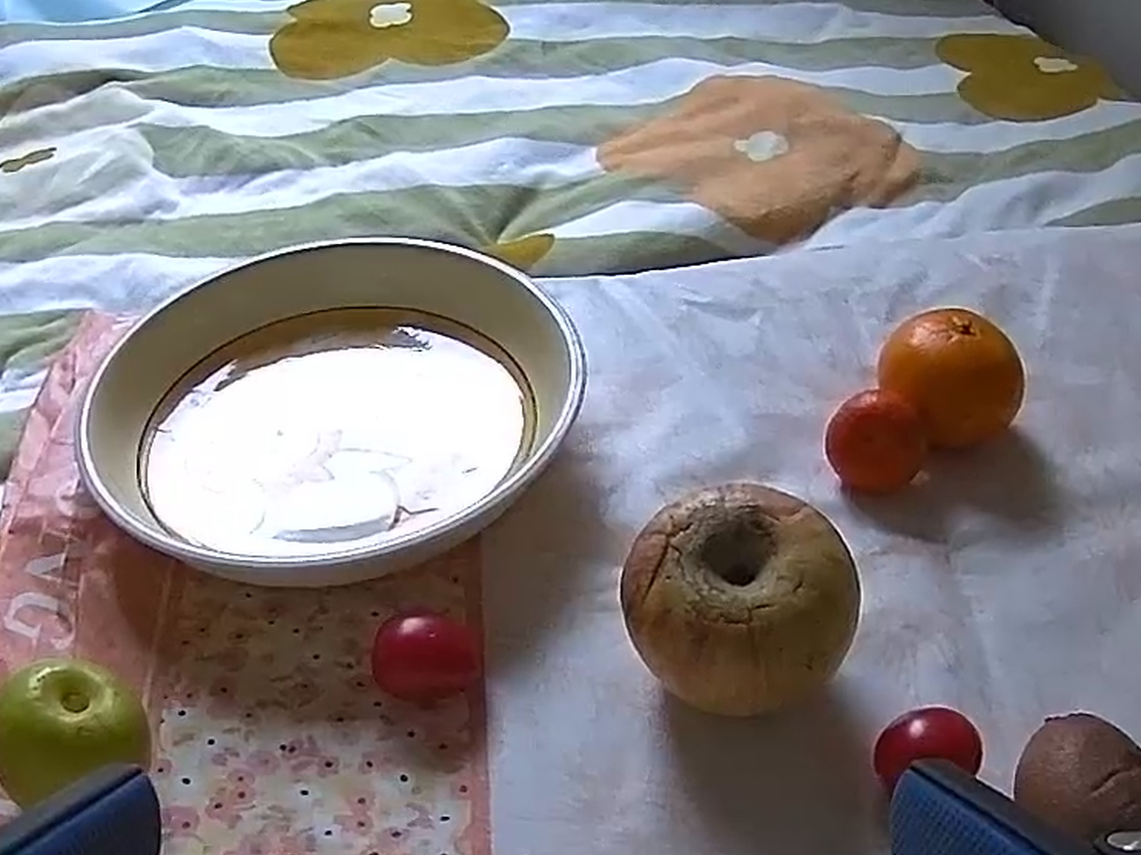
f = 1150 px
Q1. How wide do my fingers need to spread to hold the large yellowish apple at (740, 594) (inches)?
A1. 2.8

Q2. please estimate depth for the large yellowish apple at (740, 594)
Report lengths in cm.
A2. 32.9

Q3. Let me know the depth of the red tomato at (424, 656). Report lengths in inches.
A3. 14.2

